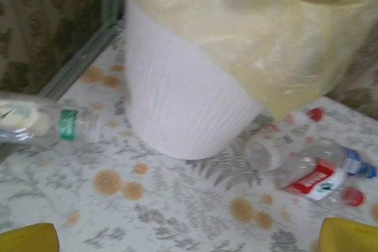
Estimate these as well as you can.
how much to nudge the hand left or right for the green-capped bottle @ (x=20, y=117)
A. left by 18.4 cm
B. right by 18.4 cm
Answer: A. left by 18.4 cm
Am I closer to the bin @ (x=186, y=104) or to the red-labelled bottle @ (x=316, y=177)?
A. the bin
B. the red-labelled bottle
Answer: A. the bin
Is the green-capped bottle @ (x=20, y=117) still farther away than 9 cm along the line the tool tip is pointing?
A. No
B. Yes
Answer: B. Yes
